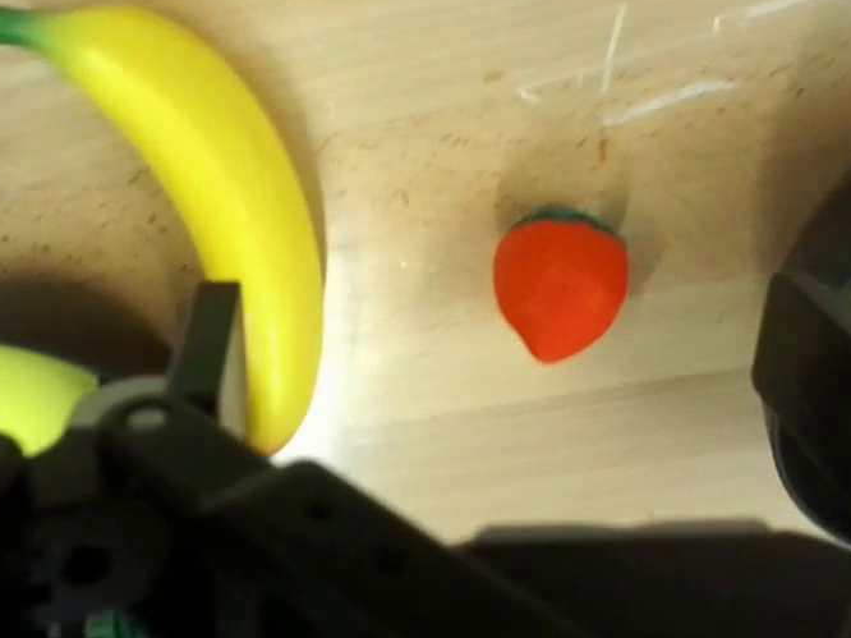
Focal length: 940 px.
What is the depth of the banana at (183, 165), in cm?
28.4
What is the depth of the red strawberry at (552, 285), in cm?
28.9
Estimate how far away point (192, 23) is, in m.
0.285
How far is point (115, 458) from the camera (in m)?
0.106
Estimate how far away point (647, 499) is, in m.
0.376
